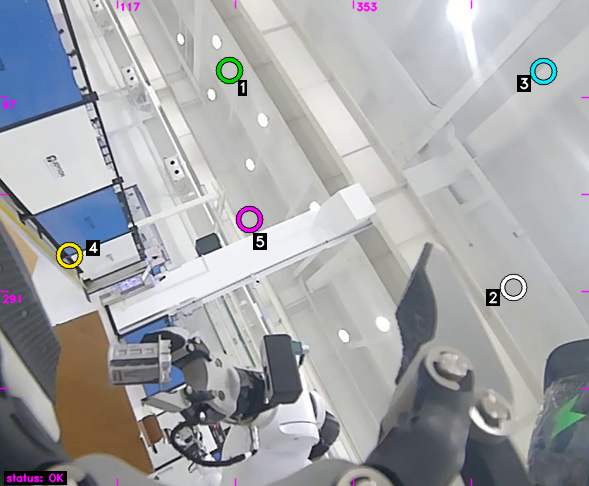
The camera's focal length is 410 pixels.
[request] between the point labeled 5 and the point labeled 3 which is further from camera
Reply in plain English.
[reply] Of the point labeled 5 and the point labeled 3, the one with the larger depth is the point labeled 5.
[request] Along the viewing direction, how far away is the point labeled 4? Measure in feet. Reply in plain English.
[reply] From where the picture was taken, the point labeled 4 is about 15.5 ft away.
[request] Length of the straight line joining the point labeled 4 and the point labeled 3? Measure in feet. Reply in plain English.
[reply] Between the point labeled 4 and the point labeled 3, the distance is 18.6 ft.
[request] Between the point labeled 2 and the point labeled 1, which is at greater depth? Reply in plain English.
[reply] From the camera's viewpoint, the farther of the point labeled 2 and the point labeled 1 is the point labeled 1.
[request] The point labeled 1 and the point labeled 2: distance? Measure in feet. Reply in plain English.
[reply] The vector from the point labeled 1 to the point labeled 2 has a length of 19.8 ft.
